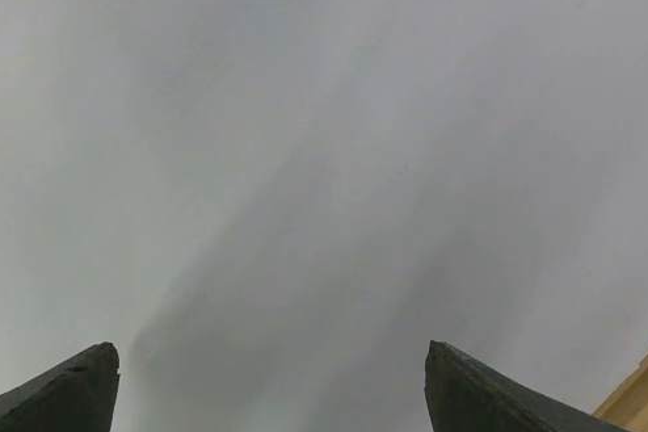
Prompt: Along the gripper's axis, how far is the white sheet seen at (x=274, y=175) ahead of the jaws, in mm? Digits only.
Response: 53

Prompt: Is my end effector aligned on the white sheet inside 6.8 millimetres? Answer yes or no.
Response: no

